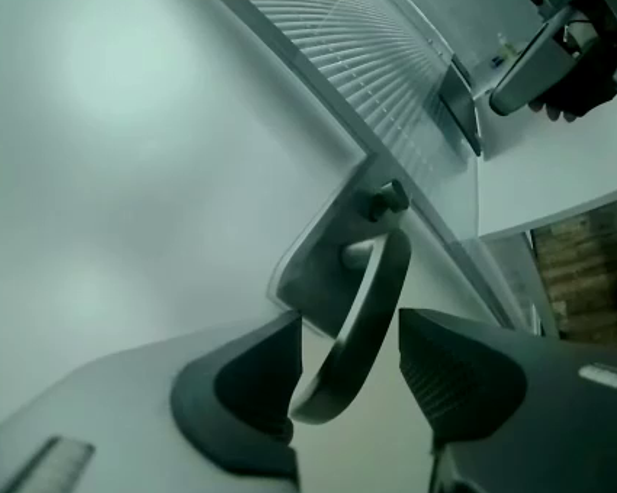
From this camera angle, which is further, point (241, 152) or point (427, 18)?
point (427, 18)

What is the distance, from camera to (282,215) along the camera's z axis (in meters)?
0.193

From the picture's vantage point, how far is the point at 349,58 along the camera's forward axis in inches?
12.44

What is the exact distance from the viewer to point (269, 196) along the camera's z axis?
19.1cm

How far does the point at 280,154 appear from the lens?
0.669 ft

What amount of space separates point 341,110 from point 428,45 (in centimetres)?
120.0

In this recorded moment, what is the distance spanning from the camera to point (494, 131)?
0.504 m

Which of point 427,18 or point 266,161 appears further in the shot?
point 427,18

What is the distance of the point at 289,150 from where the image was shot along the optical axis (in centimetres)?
21.0

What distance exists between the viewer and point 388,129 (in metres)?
0.323

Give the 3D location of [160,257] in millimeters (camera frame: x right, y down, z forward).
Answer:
(-100, 10, 141)

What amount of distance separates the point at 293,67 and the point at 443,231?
309mm

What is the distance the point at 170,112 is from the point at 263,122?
3.44 inches

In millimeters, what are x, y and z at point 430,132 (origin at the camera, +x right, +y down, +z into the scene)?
(288, -270, 423)

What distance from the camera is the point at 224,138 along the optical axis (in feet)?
0.582

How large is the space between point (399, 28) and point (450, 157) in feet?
2.438

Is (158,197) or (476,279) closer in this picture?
(158,197)

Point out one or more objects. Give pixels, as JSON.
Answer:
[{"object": "lever", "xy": [359, 311]}]
